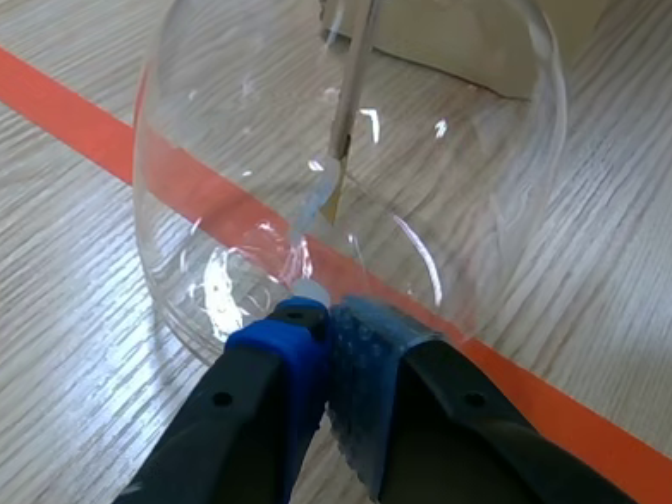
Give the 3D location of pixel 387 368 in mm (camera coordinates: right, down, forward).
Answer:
(8, 17, 101)

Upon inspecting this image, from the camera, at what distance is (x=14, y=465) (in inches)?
5.82

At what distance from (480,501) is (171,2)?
24.9 cm

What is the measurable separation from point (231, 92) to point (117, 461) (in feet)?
0.437

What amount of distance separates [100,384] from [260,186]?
0.076 meters

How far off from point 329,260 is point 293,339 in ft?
0.268

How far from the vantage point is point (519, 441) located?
3.15 inches

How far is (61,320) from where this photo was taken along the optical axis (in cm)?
17.4

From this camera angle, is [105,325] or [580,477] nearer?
[580,477]

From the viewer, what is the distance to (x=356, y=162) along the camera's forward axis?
0.749ft

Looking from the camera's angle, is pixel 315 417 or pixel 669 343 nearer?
pixel 315 417

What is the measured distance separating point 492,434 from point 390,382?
2.2cm

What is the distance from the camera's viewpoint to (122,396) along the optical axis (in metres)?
0.163

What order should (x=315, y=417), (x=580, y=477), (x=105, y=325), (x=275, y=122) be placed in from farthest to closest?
(x=275, y=122) > (x=105, y=325) > (x=315, y=417) > (x=580, y=477)

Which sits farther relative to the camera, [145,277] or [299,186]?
[299,186]

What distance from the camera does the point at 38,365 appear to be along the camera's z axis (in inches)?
6.49

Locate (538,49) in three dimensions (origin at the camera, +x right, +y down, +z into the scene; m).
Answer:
(0.071, -0.072, 0.252)

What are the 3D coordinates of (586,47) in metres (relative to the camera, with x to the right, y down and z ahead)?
(0.103, -0.084, 0.294)

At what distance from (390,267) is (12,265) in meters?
0.106

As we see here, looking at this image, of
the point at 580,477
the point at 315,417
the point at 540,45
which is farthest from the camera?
the point at 540,45

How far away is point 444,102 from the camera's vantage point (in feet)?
0.840

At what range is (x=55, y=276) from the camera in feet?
0.599

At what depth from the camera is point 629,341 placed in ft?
0.649
